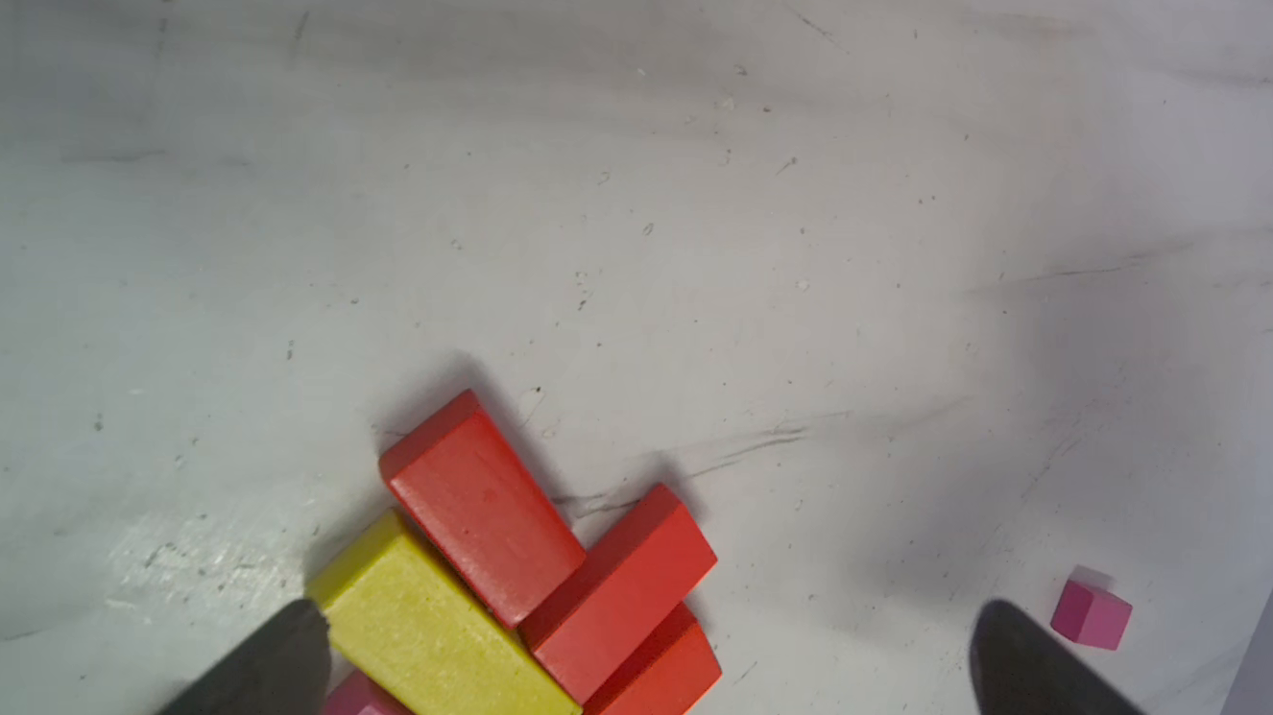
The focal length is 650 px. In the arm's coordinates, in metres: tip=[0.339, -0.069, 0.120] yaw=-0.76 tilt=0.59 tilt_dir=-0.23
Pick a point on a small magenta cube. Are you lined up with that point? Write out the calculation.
Small magenta cube: pixel (1093, 611)
Spot straight below the gripper: (489, 421)
Gap right in the image ≈ 0.346 m
Gap up in the image ≈ -0.184 m
Image right, in the arm's axes = (cos(yaw), sin(yaw)) = (cos(-0.76), sin(-0.76)) = (0.725, -0.689)
Image up, in the arm's axes = (-sin(yaw), cos(yaw)) = (0.689, 0.725)
Move = gap right × image right + gap up × image up = 0.346 × (0.725, -0.689) + (-0.184) × (0.689, 0.725) = (0.124, -0.372) m
Goal = tip + move = (0.339, -0.069) + (0.124, -0.372) = (0.463, -0.441) m
Length of the move = √(0.124² + (-0.372)²) = 0.392 m
Lined up (within 0.02 m)? 0.392 ≥ 0.02, so no
